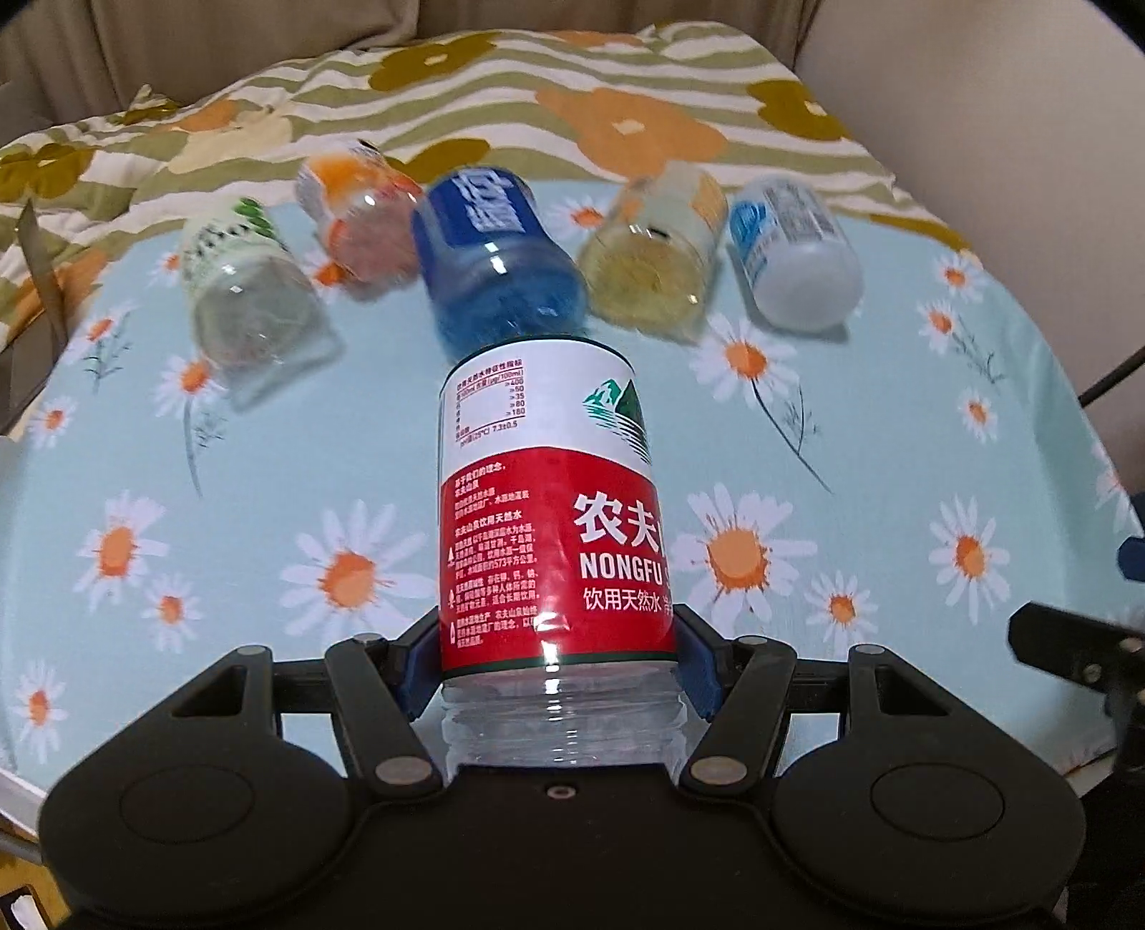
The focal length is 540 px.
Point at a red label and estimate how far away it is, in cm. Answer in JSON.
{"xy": [554, 566], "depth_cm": 11.2}
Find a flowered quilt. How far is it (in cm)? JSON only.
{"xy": [896, 479], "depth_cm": 22.1}
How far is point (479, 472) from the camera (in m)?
0.125
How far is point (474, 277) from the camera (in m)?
0.188
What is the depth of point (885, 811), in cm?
4.6
